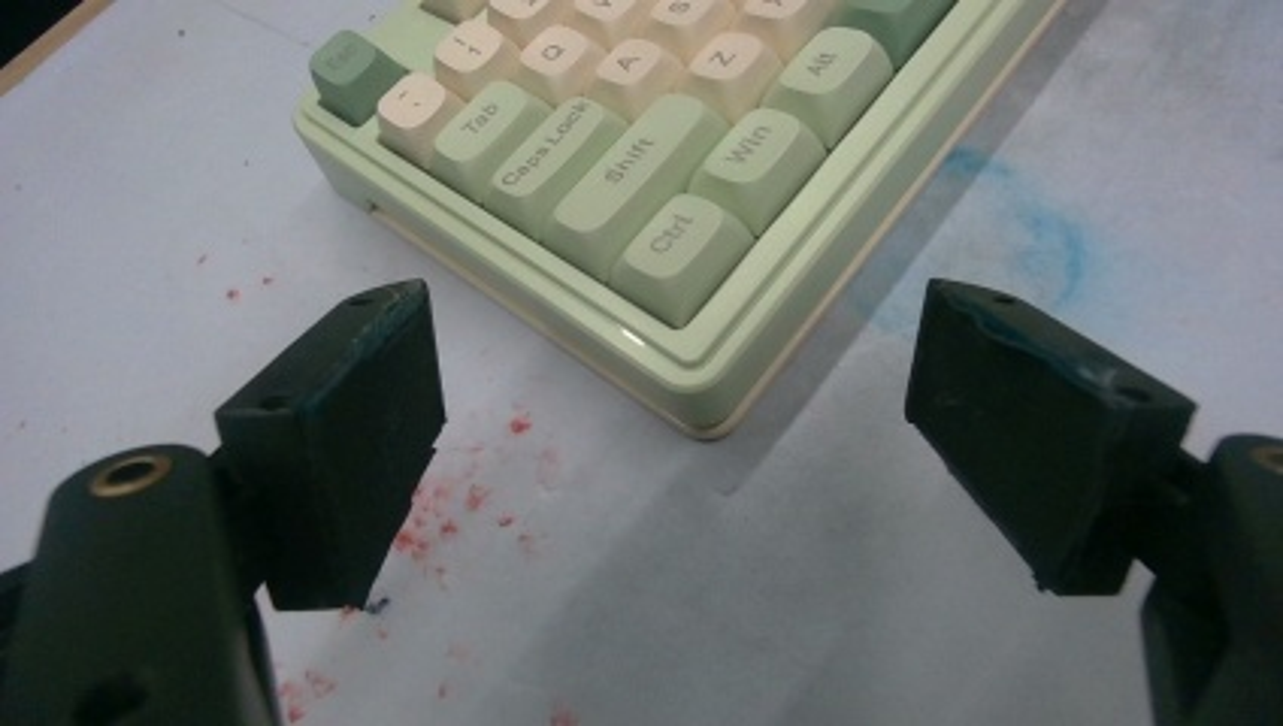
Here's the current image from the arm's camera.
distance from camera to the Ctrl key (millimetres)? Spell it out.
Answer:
One hundred fourteen millimetres
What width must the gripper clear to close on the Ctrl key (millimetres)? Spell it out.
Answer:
Twenty-two millimetres
